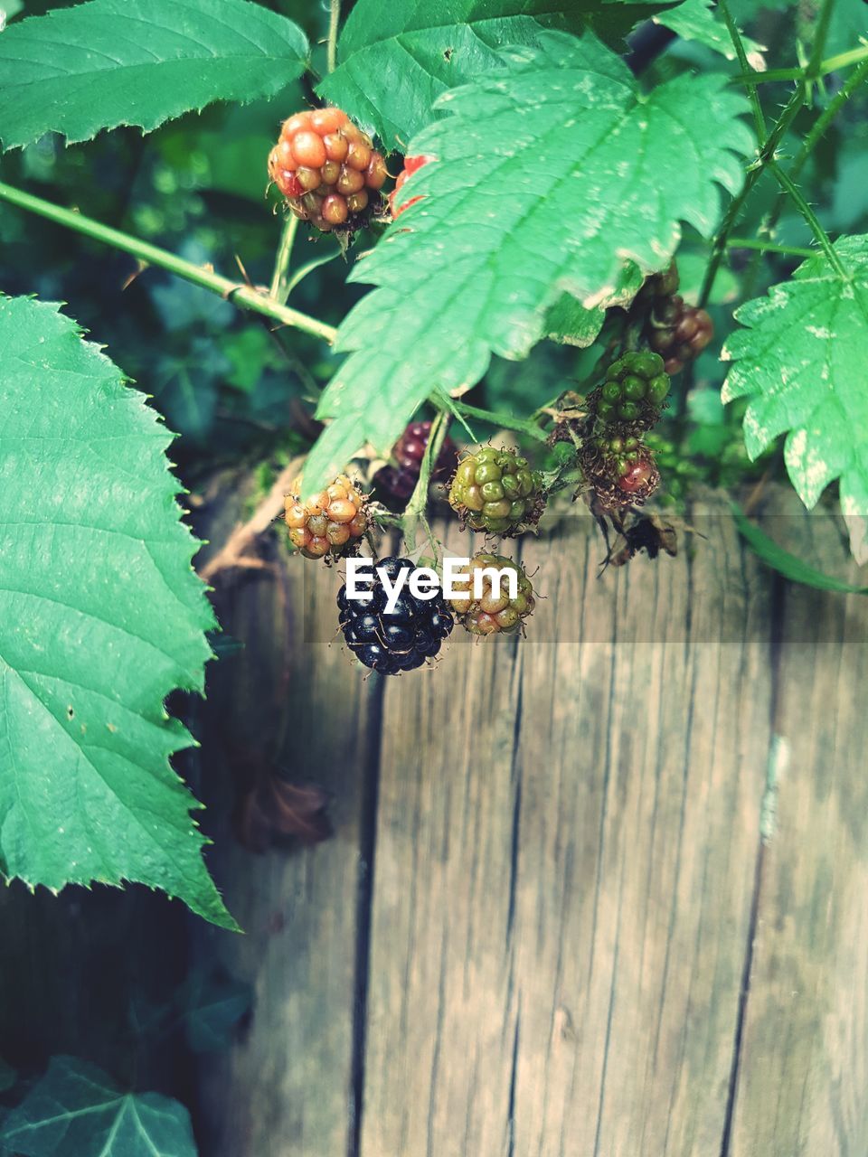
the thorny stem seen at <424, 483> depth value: 19 cm
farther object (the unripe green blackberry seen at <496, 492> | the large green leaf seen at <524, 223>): The unripe green blackberry
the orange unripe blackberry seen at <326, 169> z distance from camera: 19 cm
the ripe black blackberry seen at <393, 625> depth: 19 cm
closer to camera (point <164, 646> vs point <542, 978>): Point <164, 646>
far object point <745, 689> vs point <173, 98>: Point <745, 689>
